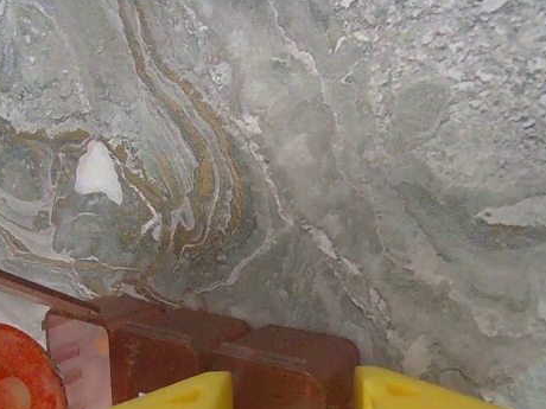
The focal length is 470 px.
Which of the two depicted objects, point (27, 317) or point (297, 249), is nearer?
point (297, 249)

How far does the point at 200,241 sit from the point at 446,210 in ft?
0.21

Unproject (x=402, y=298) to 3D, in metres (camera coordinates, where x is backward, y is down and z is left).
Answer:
(-0.097, 0.020, -0.028)

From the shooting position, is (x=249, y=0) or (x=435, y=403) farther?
(x=249, y=0)

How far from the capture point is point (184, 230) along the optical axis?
127 mm

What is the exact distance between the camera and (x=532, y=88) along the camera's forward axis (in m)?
0.08

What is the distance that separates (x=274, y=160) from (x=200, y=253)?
34mm

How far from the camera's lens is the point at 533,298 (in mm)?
84

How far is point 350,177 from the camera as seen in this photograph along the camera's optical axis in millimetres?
101

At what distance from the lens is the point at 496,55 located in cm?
8.4

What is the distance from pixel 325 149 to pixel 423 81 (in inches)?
0.99

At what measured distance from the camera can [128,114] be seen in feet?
0.44

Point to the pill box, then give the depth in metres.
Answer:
(164, 347), 0.104 metres

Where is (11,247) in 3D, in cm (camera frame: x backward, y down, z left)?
(-17.1, 1.6, 9.5)

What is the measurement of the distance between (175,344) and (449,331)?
58mm

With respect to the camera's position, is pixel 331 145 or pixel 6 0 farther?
pixel 6 0

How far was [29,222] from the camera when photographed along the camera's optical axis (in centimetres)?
16.4

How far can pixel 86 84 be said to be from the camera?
0.14 m
